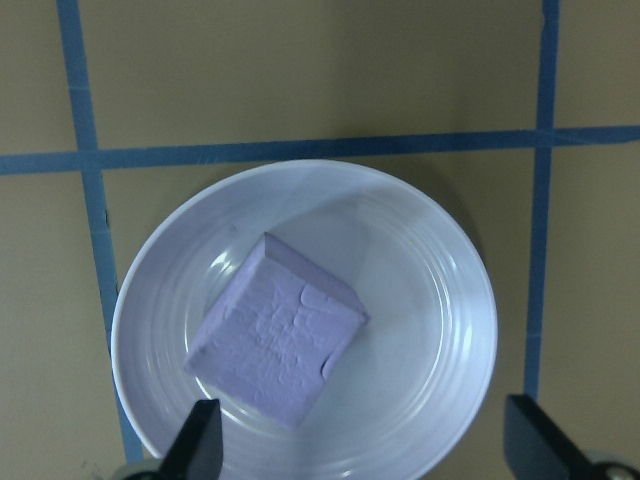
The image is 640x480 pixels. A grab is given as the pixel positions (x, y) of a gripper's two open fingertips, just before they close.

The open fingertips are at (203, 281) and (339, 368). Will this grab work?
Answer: Yes

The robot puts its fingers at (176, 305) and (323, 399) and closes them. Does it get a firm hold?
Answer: Yes

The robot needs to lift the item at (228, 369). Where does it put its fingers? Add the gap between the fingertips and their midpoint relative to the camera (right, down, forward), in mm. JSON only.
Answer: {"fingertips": [[206, 271], [346, 360]], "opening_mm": 83, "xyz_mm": [-23, 40, 227]}

